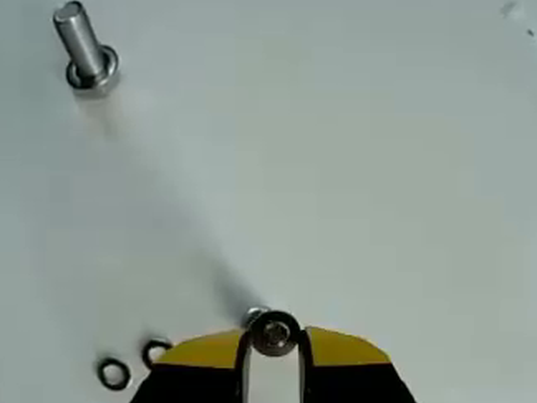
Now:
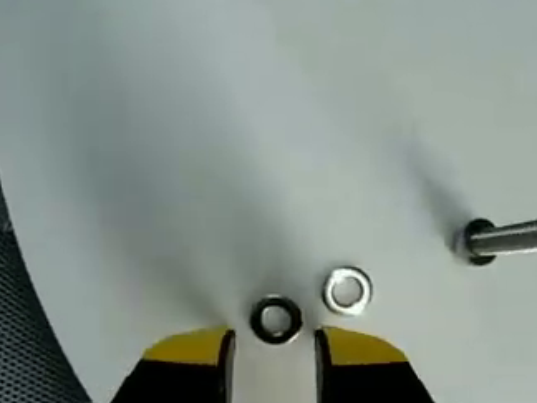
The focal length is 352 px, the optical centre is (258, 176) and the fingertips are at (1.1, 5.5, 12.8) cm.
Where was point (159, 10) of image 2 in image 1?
[30, 136]
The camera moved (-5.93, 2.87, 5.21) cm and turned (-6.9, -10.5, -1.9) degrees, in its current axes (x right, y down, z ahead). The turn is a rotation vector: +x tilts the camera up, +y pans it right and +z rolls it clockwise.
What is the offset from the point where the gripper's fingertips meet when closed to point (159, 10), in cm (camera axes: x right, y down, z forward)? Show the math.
Same point in image 1: (30, 136)
Lens distortion: too large to triangulate
Depth by eye ≈ 16.0 cm
Right of the camera ≈ -5.0 cm
Down from the camera ≈ -8.5 cm
Offset = (right, down, depth) - fingertips = (-5.0, -8.5, 16.0) - (1.1, 5.5, 12.8) = (-6.1, -14.0, 3.2) cm
Between the fingers? no
